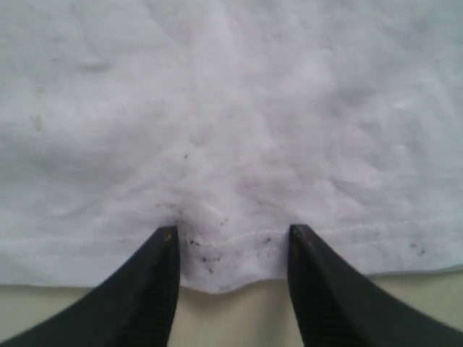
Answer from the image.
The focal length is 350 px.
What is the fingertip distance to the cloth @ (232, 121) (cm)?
4.4cm
